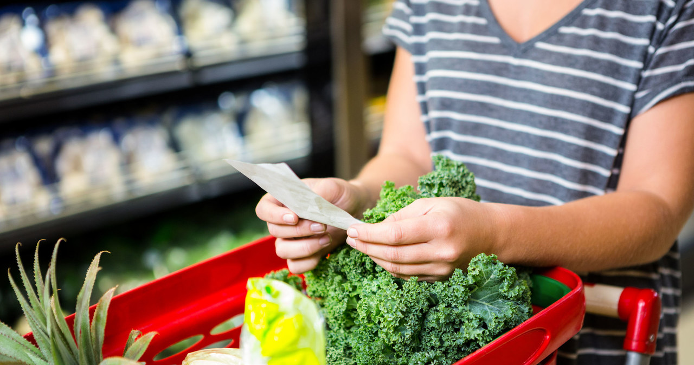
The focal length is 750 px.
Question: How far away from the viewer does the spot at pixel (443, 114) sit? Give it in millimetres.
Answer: 1047 millimetres

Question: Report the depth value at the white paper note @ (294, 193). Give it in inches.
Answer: 28.3 inches

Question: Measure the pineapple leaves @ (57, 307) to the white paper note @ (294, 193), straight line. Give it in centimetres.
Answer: 24.0 centimetres

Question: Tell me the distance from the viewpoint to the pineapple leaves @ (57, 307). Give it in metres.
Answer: 0.676 metres

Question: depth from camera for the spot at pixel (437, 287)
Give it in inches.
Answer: 27.7 inches

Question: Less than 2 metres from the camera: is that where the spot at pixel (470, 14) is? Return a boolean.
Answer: true

